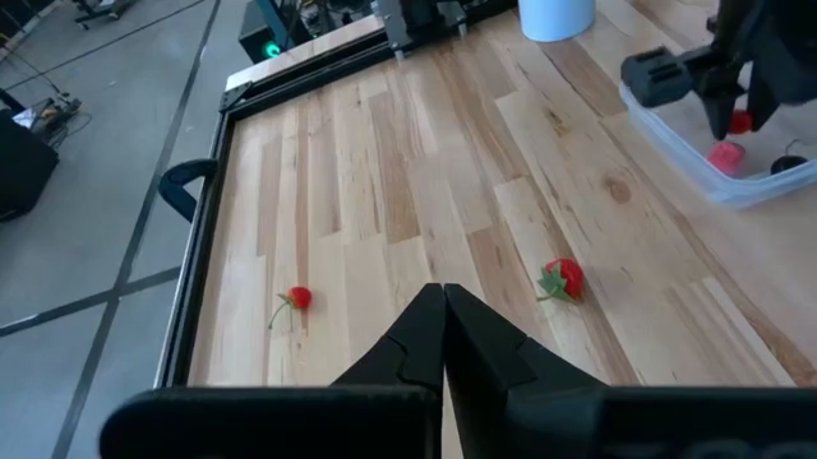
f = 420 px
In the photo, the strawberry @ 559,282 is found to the right of the gripper.
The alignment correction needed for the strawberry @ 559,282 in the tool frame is 4.4 in to the right and 3.9 in down.
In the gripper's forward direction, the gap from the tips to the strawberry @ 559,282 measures 8.3 in.
